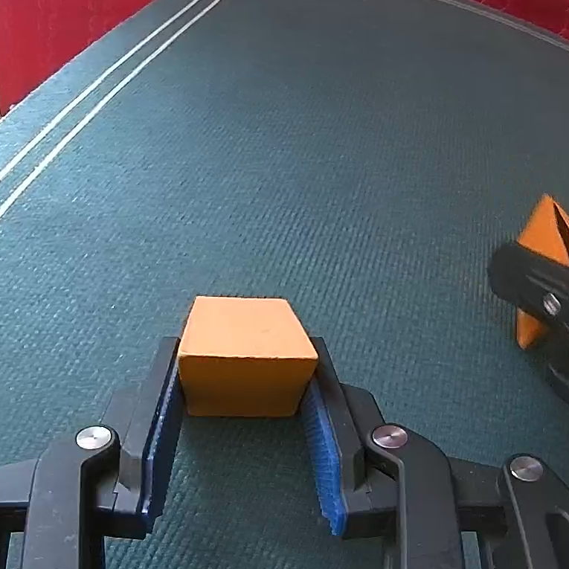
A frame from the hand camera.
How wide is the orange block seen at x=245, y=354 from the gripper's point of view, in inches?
The orange block seen at x=245, y=354 has a width of 1.2 in.
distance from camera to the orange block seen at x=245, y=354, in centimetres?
In camera coordinates, the orange block seen at x=245, y=354 has a depth of 9.9 cm.
